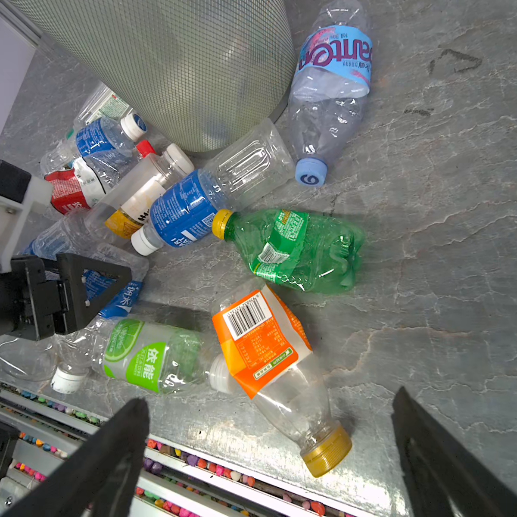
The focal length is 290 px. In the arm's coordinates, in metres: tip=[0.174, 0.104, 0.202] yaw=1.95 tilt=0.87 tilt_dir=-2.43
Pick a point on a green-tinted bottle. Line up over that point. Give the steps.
Green-tinted bottle: at (299, 250)
Where the gripper would land: (343, 377)
Gap right in the image ≈ -0.027 m
Gap up in the image ≈ 0.107 m
Image right, in the arm's axes = (cos(yaw), sin(yaw)) = (cos(1.95), sin(1.95)) = (-0.370, 0.929)
Image up, in the arm's axes = (-sin(yaw), cos(yaw)) = (-0.929, -0.370)
Move = gap right * image right + gap up * image up = -0.027 * (-0.370, 0.929) + 0.107 * (-0.929, -0.370) = (-0.089, -0.065) m
New position = tip + move = (0.174, 0.104) + (-0.089, -0.065) = (0.085, 0.039) m
Length of the move = sqrt((-0.089)^2 + (-0.065)^2) = 0.110 m
Lined up before the move (within 0.02 m)? 0.110 >= 0.02, so no
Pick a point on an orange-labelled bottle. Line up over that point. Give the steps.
Orange-labelled bottle: at (264, 341)
Where the gripper would land: (343, 377)
Gap right in the image ≈ -0.060 m
Gap up in the image ≈ 0.029 m
Image right, in the arm's axes = (cos(yaw), sin(yaw)) = (cos(1.95), sin(1.95)) = (-0.370, 0.929)
Image up, in the arm's axes = (-sin(yaw), cos(yaw)) = (-0.929, -0.370)
Move = gap right * image right + gap up * image up = -0.060 * (-0.370, 0.929) + 0.029 * (-0.929, -0.370) = (-0.005, -0.066) m
New position = tip + move = (0.174, 0.104) + (-0.005, -0.066) = (0.169, 0.038) m
Length of the move = sqrt((-0.005)^2 + (-0.066)^2) = 0.066 m
Lined up before the move (within 0.02 m)? 0.066 >= 0.02, so no
